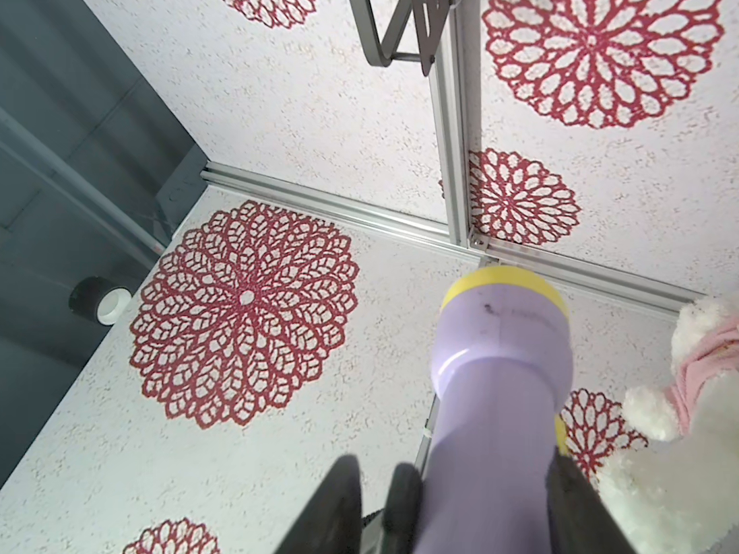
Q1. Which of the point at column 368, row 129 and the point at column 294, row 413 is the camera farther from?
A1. The point at column 294, row 413.

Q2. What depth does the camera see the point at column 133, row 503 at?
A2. Approx. 724 mm.

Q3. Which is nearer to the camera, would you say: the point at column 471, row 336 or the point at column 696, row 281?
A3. The point at column 471, row 336.

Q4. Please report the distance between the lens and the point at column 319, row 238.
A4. Approx. 836 mm.

